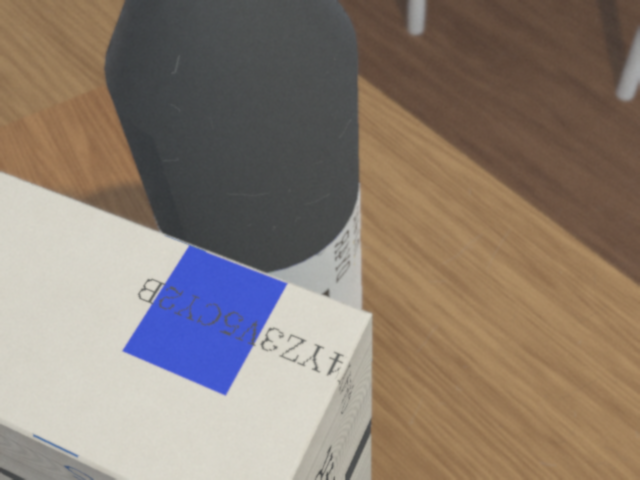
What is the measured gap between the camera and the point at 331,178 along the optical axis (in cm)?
31.6

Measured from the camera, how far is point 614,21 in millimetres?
1550

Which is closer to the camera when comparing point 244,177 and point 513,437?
point 244,177

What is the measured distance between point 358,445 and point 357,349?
0.056m

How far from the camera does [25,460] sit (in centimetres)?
19.8

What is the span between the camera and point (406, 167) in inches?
22.23

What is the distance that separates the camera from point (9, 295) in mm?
188

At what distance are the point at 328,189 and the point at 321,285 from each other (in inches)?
2.44

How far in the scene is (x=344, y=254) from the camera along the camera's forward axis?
1.206ft

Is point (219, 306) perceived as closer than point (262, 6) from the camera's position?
Yes

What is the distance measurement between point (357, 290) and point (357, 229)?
50 millimetres

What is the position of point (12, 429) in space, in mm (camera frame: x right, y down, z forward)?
(-61, 37, 172)

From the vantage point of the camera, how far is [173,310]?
184 mm

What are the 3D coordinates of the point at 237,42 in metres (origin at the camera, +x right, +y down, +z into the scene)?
(-0.025, -0.059, 0.261)

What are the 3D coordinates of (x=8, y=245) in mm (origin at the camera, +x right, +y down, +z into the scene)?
(-70, 1, 195)

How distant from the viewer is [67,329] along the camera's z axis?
182 mm

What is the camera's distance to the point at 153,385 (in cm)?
17.5

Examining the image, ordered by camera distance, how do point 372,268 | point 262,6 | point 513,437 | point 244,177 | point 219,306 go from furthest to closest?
point 372,268 → point 513,437 → point 244,177 → point 262,6 → point 219,306

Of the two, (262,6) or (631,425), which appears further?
(631,425)

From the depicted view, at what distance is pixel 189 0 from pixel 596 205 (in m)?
1.177

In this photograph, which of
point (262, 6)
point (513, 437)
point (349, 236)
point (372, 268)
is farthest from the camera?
point (372, 268)

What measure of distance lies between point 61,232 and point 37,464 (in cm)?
5.2

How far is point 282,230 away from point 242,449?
0.526 feet
